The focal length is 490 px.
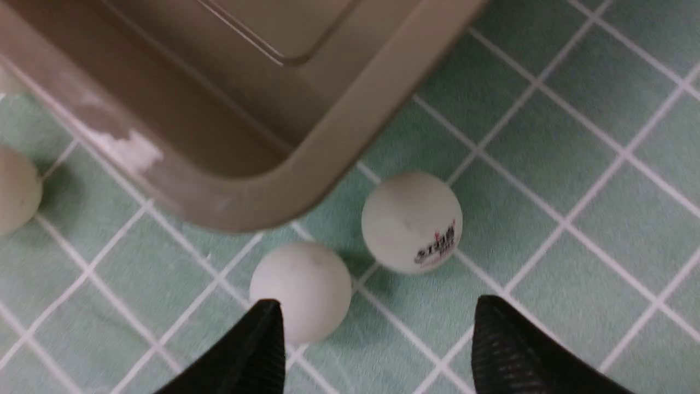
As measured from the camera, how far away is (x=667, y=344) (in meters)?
0.171

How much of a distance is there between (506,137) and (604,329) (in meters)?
0.076

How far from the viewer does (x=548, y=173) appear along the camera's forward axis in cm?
18.4

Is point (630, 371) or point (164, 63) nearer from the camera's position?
point (630, 371)

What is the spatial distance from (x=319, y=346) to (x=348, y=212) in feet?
0.166

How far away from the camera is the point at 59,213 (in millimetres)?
200

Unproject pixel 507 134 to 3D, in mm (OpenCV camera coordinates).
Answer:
(55, -27, 188)

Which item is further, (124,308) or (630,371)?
(124,308)

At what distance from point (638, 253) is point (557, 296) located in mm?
32

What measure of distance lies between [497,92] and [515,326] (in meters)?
0.116

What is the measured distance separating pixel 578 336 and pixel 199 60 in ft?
0.584

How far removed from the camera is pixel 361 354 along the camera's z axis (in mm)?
180

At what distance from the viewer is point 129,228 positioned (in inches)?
7.70

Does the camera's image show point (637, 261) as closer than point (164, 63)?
Yes

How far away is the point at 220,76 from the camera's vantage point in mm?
200

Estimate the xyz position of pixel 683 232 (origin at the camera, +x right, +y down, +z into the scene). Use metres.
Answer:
(0.114, 0.010, 0.176)

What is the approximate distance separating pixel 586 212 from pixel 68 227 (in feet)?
0.652

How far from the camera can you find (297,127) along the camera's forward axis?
7.64 inches

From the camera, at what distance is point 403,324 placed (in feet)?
0.592

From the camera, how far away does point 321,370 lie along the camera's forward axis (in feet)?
0.594

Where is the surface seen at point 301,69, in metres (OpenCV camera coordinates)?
(-0.023, -0.054, 0.195)
